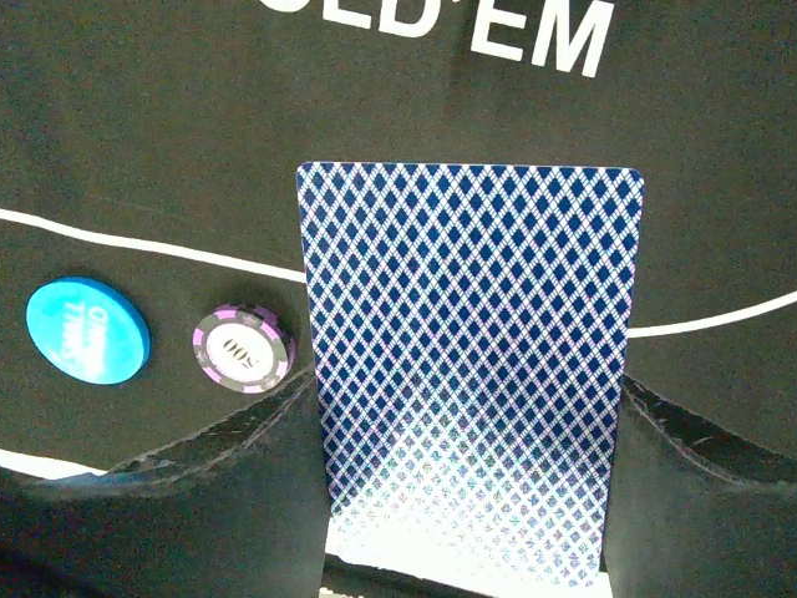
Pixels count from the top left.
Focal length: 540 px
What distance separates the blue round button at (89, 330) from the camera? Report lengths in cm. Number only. 22.6
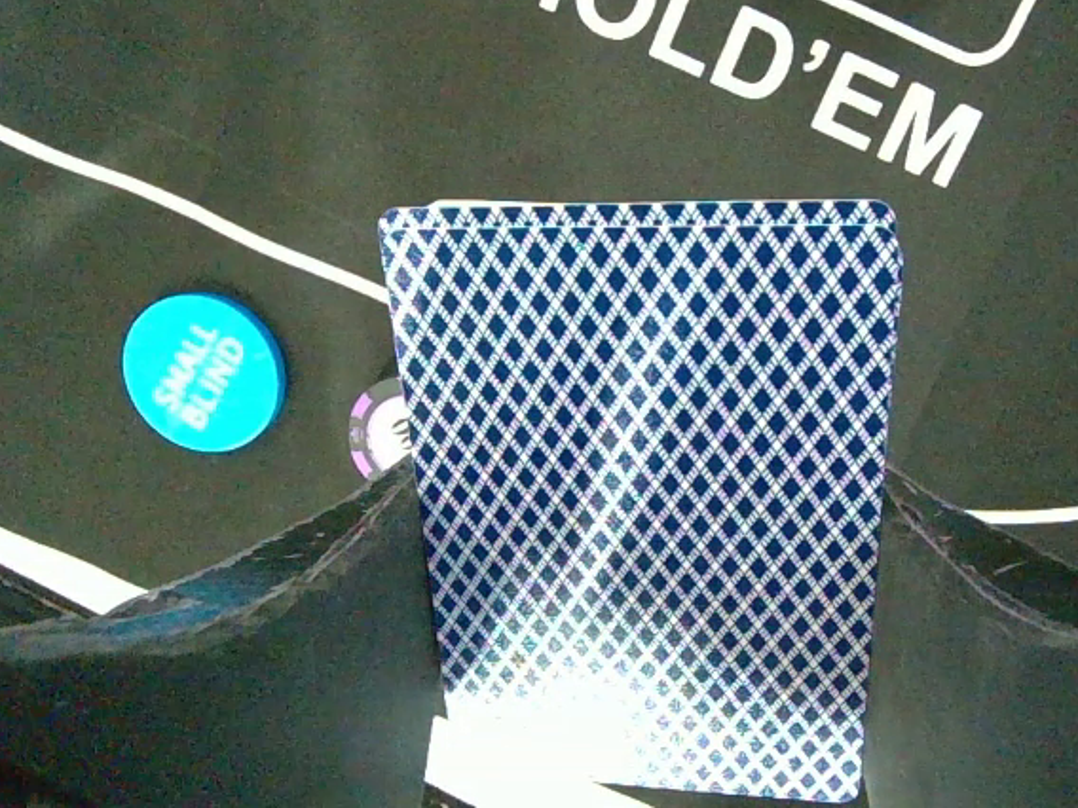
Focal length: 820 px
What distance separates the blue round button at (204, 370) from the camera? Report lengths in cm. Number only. 25.0
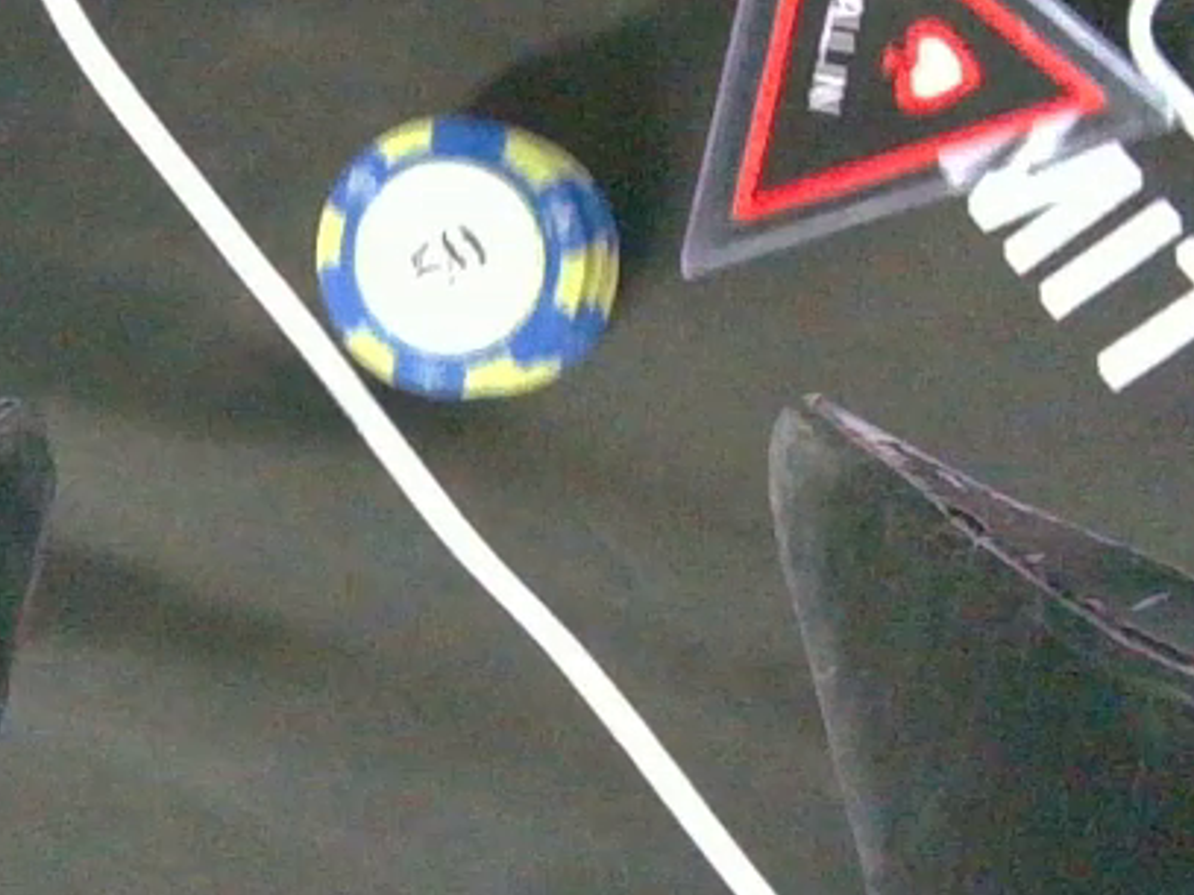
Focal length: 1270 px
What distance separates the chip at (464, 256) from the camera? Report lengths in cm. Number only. 18.5
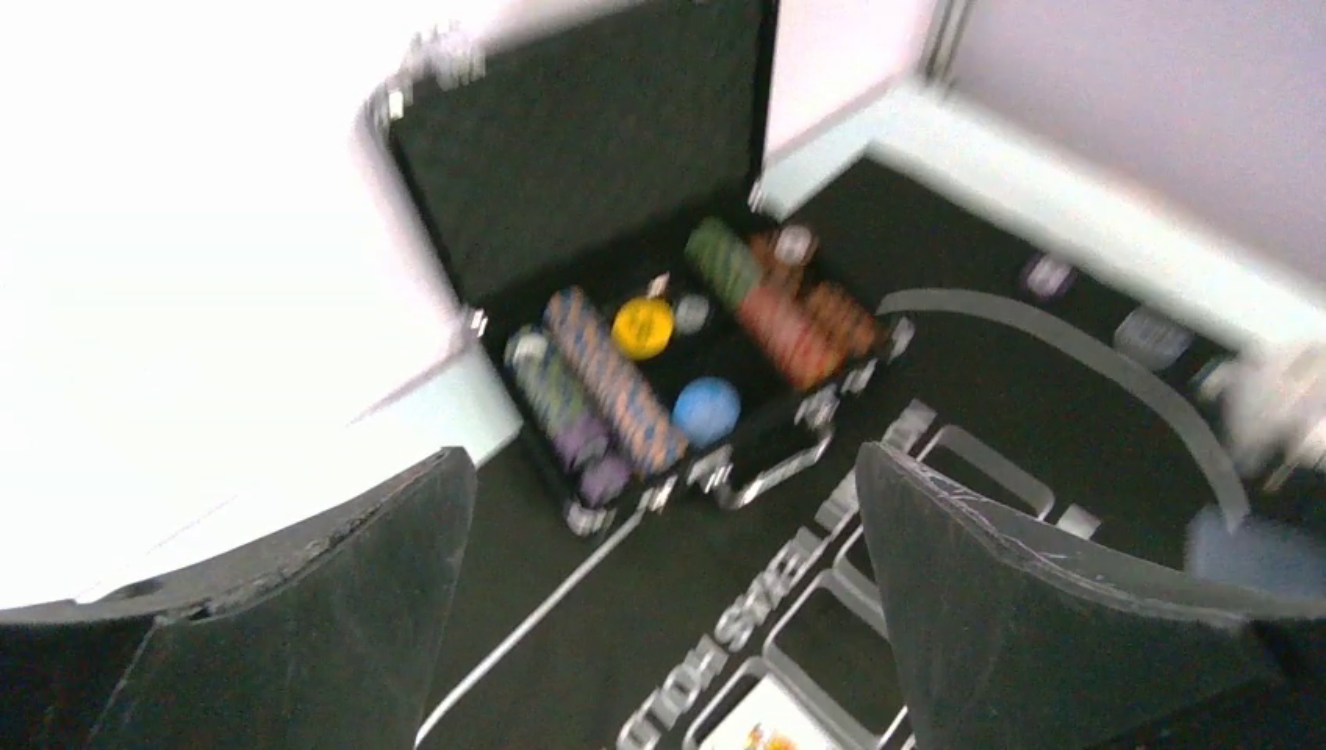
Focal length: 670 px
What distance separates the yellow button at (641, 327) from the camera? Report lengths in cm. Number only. 57.6
